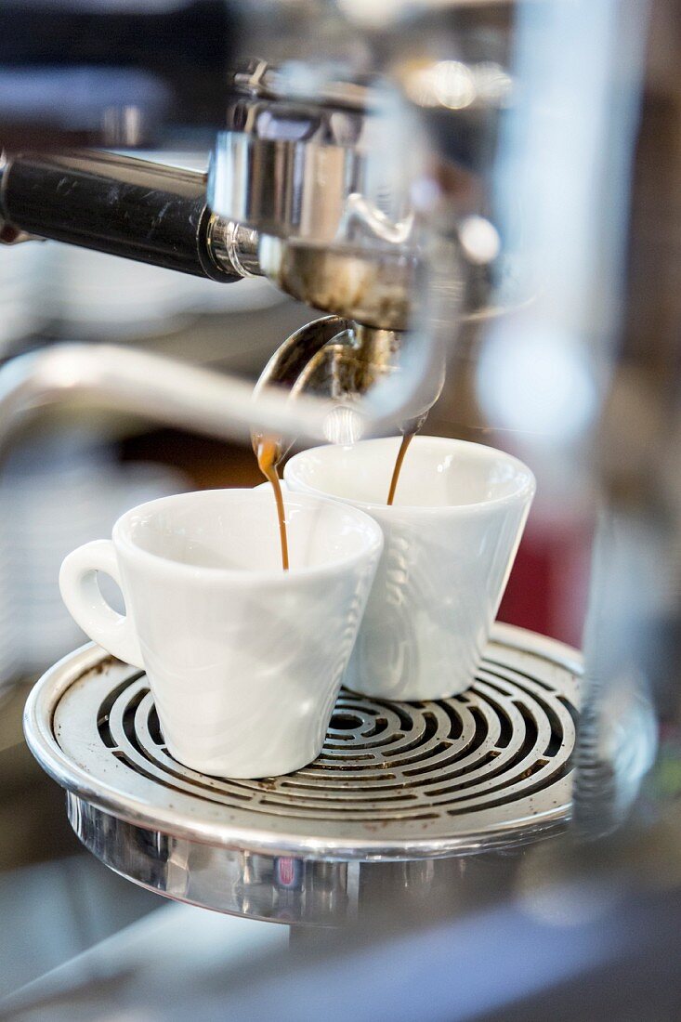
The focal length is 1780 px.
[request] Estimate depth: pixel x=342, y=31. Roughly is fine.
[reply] 0.40 meters
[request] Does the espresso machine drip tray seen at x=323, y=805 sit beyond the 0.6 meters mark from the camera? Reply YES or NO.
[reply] NO
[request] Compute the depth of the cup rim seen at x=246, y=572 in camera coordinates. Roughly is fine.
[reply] 0.42 meters
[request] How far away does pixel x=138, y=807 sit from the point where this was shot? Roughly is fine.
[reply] 0.42 meters
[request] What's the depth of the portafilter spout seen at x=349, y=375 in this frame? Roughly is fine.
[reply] 0.43 meters
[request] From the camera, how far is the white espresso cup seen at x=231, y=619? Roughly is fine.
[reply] 0.43 meters
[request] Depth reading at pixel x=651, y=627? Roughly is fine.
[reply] 0.37 meters
